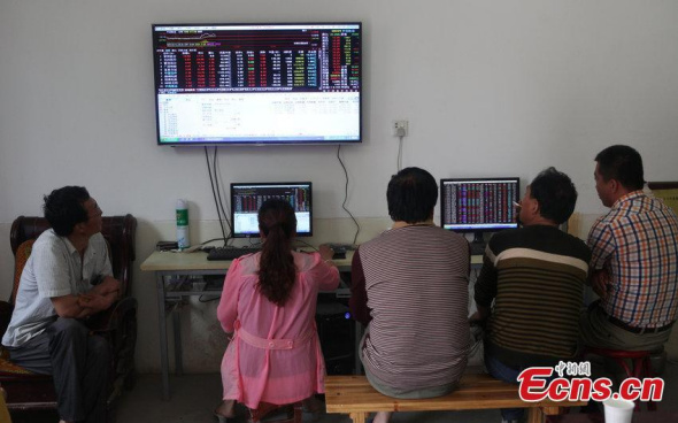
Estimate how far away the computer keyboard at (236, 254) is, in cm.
288.9
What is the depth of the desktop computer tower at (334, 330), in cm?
291.4
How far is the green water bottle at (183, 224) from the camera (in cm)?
315.6
